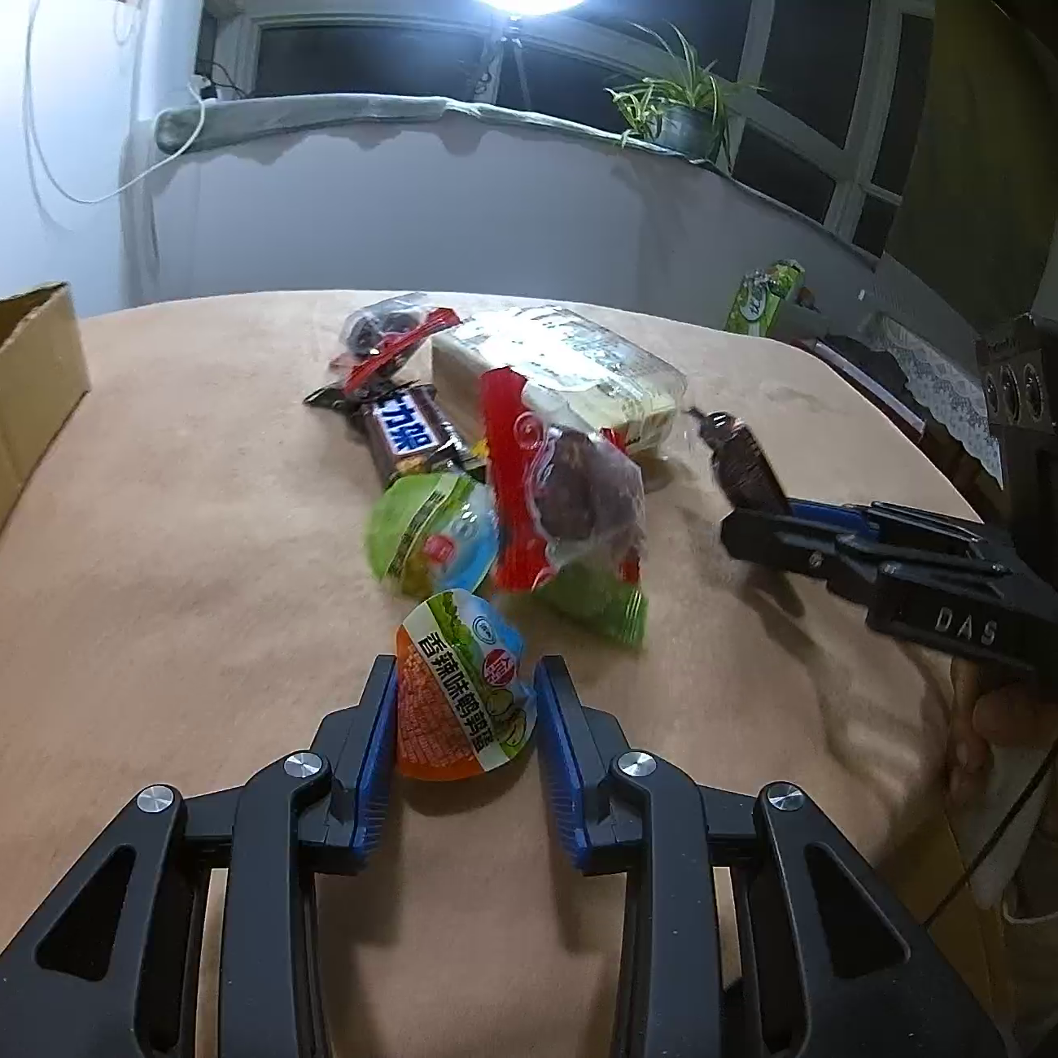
<question>Find the true width of the orange jelly cup. Use inches.</question>
<answer>About 1.0 inches.</answer>
<question>How far off is the bread pack from whoever took this picture, in inches?</question>
<answer>About 7.9 inches.</answer>
<question>The length of the orange jelly cup is what, in inches?</question>
<answer>About 1.6 inches.</answer>
<question>The orange jelly cup — depth, in inches?</question>
<answer>About 3.8 inches.</answer>
<question>Please estimate how far the bread pack seen at (561, 379) lies from the orange jelly cup seen at (461, 705). Use inches.</question>
<answer>About 5.9 inches.</answer>
